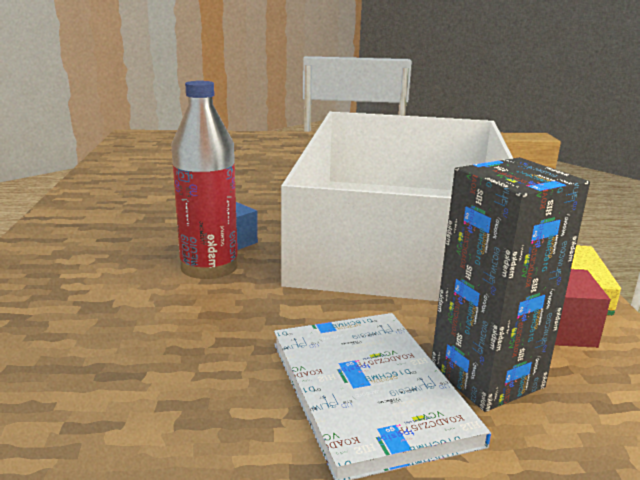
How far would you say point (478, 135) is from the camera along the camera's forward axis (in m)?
0.96

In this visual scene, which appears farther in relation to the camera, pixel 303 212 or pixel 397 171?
pixel 397 171

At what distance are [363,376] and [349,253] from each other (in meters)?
0.18

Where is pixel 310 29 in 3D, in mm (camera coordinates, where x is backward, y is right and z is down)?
(-4732, -74, -1649)

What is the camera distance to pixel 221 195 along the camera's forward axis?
2.176 feet

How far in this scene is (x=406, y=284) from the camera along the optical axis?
2.168ft

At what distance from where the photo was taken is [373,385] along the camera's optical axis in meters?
0.50

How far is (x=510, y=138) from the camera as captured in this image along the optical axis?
2227mm

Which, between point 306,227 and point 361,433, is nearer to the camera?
point 361,433

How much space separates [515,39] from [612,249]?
1.95m

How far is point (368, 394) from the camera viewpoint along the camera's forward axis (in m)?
0.49

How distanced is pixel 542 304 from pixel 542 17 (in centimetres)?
403.2

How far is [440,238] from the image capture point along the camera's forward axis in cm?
63.3

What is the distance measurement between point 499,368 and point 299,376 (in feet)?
0.54

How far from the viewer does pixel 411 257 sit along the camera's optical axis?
0.65m

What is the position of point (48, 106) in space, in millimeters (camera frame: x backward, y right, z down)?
(-3527, -1586, -780)

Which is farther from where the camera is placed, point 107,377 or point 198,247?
point 198,247
